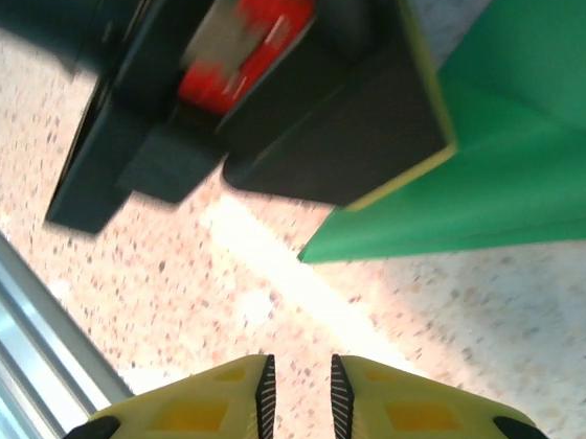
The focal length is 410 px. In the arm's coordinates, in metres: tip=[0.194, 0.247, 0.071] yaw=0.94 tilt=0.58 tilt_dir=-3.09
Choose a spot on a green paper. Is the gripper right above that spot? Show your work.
Green paper: at (537, 79)
Spot straight below the gripper: (370, 311)
Offset right in the picture ≈ 0.054 m
Offset up in the picture ≈ 0.078 m
Picture right, in the arm's axes = (cos(yaw), sin(yaw)) = (cos(0.94), sin(0.94)) = (0.590, 0.808)
Picture up, in the arm's axes = (-sin(yaw), cos(yaw)) = (-0.808, 0.590)
Move = offset right * picture right + offset up * picture up = 0.054 * (0.590, 0.808) + 0.078 * (-0.808, 0.590) = (-0.031, 0.090) m
Target = tip + move = (0.194, 0.247) + (-0.031, 0.090) = (0.163, 0.337) m
Distance to move = sqrt((-0.031)^2 + 0.090^2) = 0.095 m
Lined up (within 0.02 m)? 0.095 >= 0.02, so no
